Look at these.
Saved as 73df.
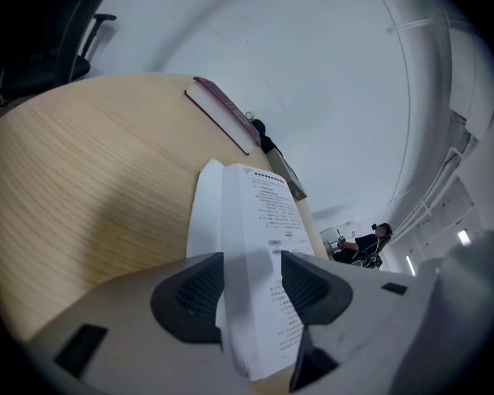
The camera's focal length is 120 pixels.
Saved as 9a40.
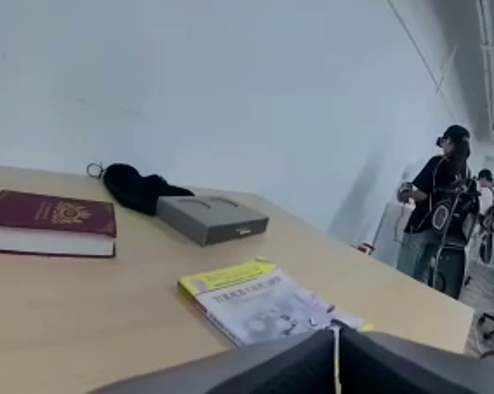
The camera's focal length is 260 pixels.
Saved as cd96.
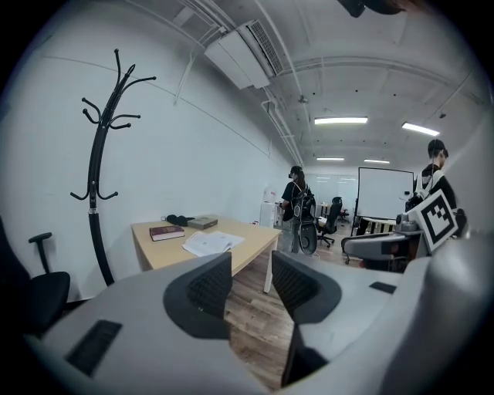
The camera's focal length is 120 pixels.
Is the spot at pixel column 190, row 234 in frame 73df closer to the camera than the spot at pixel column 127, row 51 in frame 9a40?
yes

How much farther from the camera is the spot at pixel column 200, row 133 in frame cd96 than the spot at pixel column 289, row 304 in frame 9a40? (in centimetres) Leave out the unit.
93.3

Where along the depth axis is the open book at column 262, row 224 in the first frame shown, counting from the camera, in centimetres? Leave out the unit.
14.1

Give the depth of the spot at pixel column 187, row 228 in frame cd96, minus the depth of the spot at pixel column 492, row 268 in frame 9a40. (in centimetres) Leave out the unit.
-221.8

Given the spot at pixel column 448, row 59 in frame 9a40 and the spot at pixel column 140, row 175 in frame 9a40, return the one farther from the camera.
spot at pixel column 448, row 59 in frame 9a40

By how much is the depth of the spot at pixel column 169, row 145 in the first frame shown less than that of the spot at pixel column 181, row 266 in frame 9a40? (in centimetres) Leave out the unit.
35.5

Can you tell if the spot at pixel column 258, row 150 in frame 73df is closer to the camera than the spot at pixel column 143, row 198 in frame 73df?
no

